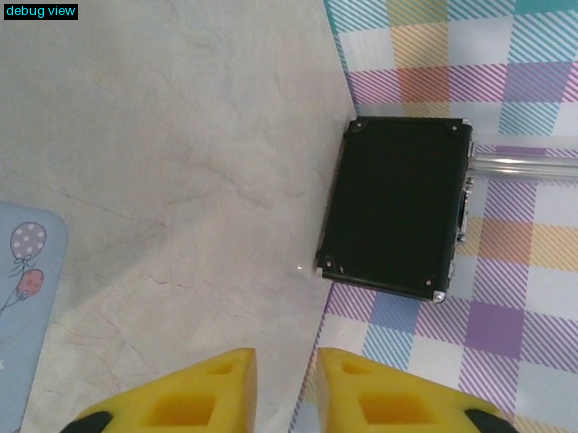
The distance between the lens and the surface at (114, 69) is 28.9 centimeters.
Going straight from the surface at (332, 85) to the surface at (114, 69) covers 44.2 centimeters.
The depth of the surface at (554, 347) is 67.3 centimeters.
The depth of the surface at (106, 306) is 31.0 centimeters.
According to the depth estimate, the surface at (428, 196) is 63.5 centimeters from the camera.
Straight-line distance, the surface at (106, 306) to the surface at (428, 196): 49.8 centimeters.
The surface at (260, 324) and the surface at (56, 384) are 29.5 centimeters apart.
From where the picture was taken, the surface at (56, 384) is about 27.9 centimeters away.
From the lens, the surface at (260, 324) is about 54.5 centimeters away.
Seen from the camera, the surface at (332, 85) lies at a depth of 66.7 centimeters.
